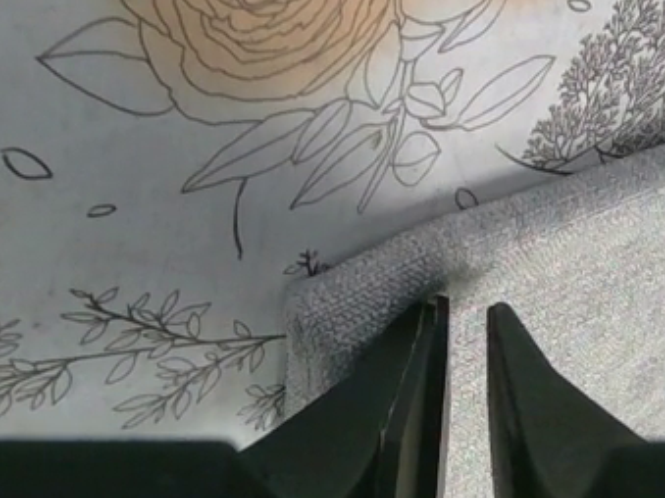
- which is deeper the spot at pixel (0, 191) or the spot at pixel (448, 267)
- the spot at pixel (448, 267)
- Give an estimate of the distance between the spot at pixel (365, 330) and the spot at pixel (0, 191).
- 61mm
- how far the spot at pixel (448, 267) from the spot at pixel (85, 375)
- 59mm
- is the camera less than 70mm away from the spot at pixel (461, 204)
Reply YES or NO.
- NO
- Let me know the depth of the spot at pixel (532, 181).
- 150mm
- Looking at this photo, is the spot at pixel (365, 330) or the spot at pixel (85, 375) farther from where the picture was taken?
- the spot at pixel (365, 330)
